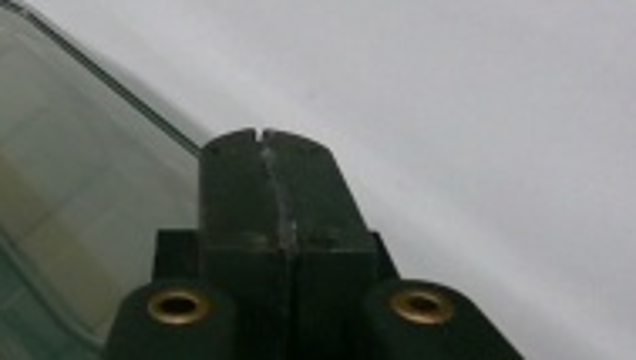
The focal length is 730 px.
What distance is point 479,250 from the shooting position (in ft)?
0.79

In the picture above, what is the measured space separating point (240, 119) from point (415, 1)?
3.48 inches

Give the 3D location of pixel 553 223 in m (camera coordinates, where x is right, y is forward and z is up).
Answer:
(0.072, 0.244, -0.013)

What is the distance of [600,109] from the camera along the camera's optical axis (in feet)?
0.88

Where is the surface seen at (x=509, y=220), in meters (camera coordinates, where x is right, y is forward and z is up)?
(0.059, 0.246, -0.012)

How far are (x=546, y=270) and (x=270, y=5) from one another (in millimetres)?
154

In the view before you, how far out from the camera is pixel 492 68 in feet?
0.92

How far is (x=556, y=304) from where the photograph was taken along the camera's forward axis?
0.753 ft

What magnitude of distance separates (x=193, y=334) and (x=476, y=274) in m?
0.18

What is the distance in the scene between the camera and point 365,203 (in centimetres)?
25.3

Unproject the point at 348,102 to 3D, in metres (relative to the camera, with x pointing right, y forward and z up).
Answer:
(0.010, 0.277, 0.029)

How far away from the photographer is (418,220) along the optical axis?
0.25 metres

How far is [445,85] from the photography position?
0.911 ft

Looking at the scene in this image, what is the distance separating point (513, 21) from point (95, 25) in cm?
17.3

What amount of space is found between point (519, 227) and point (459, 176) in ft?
0.08

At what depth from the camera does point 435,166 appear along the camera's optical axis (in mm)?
259

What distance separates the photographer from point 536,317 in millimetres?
227
